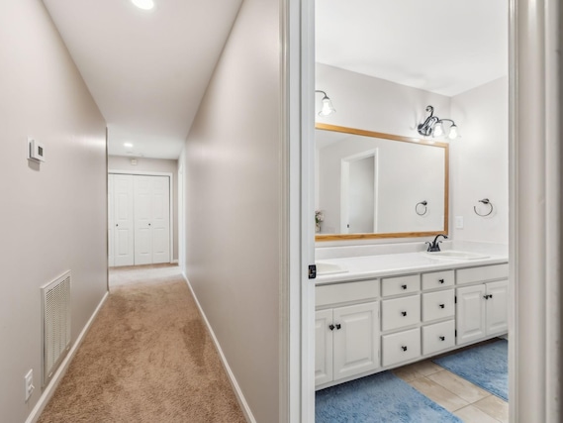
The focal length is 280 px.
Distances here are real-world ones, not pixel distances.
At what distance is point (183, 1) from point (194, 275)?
307 cm

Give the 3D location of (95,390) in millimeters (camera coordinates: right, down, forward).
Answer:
(-1224, 1176, 1788)

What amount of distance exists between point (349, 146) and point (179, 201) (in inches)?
158

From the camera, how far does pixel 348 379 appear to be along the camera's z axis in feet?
5.87

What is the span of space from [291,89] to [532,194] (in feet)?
2.92

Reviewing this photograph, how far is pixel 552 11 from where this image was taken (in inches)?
14.1

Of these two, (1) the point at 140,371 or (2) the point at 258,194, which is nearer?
(2) the point at 258,194

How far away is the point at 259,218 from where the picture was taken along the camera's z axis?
1395 mm

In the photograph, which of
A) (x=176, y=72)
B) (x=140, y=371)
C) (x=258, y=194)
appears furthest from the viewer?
(x=176, y=72)

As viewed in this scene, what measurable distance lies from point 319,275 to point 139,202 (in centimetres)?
550

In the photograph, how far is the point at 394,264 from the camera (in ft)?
6.97

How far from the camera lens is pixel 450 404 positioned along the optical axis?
1.72 metres

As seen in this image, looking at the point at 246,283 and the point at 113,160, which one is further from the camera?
the point at 113,160

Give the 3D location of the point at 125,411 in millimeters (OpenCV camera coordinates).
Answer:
(-919, 1172, 1603)

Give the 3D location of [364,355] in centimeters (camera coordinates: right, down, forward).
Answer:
(53, 92, 181)

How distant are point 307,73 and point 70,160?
208cm

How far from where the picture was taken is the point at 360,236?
97.7 inches

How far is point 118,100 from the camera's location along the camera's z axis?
3.10 metres

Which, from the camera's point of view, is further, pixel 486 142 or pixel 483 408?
pixel 486 142

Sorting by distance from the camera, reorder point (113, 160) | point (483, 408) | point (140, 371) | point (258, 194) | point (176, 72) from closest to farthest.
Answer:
point (258, 194), point (483, 408), point (140, 371), point (176, 72), point (113, 160)

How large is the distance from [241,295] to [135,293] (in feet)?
9.85

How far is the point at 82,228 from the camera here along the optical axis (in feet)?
8.24

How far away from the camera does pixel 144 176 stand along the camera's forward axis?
611 cm
